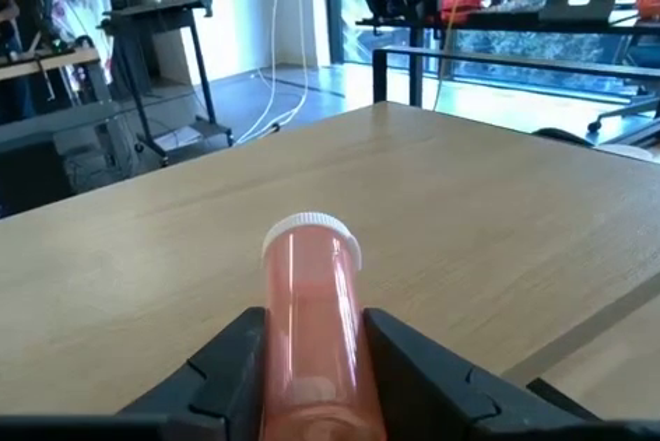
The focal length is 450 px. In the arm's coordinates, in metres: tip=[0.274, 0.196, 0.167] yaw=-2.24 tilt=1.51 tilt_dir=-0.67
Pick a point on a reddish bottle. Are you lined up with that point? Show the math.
Reddish bottle: pixel (308, 280)
Where the gripper would land if lowered vertically: (314, 335)
Error right in the picture ≈ 0.000 m
Error up in the picture ≈ 0.008 m
Picture right, in the arm's axes = (cos(yaw), sin(yaw)) = (cos(-2.24), sin(-2.24)) = (-0.620, -0.784)
Picture up, in the arm's axes = (-sin(yaw), cos(yaw)) = (0.784, -0.620)
Move = error right * picture right + error up * picture up = 0.000 * (-0.620, -0.784) + 0.008 * (0.784, -0.620) = (0.006, -0.005) m
New position = tip + move = (0.274, 0.196) + (0.006, -0.005) = (0.280, 0.191) m
Distance to move = sqrt(0.006^2 + (-0.005)^2) = 0.008 m
Lined up (within 0.02 m)? 0.008 < 0.02, so yes
